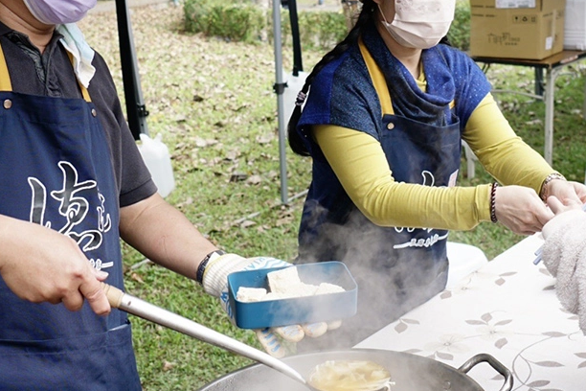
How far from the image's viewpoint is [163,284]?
5.70m

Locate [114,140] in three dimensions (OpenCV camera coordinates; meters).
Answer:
(-0.42, -0.13, 2.14)

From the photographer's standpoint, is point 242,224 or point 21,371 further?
point 242,224

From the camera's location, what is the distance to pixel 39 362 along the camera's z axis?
73.7 inches

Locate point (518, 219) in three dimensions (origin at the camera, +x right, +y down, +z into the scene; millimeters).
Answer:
(566, 61, 2185)

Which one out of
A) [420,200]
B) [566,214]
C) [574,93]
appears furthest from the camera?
[574,93]

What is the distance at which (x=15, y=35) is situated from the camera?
192cm

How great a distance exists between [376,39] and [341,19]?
12.5 meters

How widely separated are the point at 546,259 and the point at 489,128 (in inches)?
44.9

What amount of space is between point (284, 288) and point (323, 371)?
198mm

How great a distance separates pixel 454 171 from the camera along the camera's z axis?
9.41 ft

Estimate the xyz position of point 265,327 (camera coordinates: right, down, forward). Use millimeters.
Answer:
(-53, 266, 1799)

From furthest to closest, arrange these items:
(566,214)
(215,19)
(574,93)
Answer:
(215,19) > (574,93) > (566,214)

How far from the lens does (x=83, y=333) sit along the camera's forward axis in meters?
1.93

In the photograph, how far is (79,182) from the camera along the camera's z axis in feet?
6.38

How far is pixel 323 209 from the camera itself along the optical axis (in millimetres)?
2765

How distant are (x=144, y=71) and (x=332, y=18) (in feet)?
12.2

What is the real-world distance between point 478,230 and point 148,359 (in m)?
2.65

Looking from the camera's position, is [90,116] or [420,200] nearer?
[90,116]

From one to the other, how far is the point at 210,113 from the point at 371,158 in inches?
305

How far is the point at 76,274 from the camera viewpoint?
150 cm

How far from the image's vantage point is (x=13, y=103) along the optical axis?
1.85 m

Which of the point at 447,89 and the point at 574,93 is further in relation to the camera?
the point at 574,93
